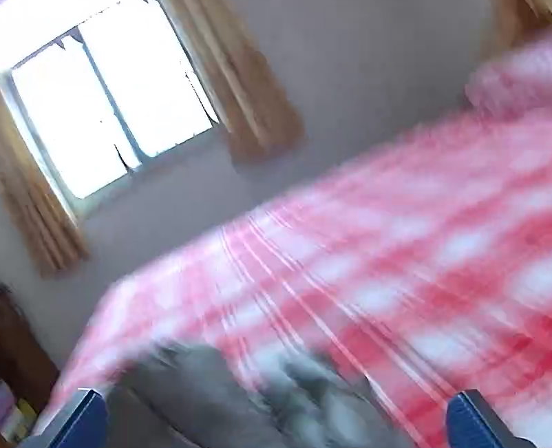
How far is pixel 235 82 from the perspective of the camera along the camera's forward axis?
1.97m

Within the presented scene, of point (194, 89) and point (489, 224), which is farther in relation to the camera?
point (194, 89)

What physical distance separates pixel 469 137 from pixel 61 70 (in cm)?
200.4

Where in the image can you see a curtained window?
[106,73]

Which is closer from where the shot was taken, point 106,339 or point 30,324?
point 106,339

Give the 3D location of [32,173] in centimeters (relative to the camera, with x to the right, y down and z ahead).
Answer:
(-122.4, -28.8, 189.0)

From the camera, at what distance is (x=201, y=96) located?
2137 millimetres

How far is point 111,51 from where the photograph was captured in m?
2.03

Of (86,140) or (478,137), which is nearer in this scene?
(478,137)

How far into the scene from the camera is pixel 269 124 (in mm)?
2031

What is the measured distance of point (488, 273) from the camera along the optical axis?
478 mm

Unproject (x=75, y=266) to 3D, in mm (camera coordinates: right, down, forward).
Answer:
(-1068, 207, 2074)

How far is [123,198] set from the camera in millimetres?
2080

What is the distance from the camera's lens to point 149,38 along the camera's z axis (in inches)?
80.79

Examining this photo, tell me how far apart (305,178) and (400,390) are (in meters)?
1.87

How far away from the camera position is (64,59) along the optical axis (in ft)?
6.49

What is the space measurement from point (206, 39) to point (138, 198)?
86.8 cm

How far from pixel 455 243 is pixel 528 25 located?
3.895 ft
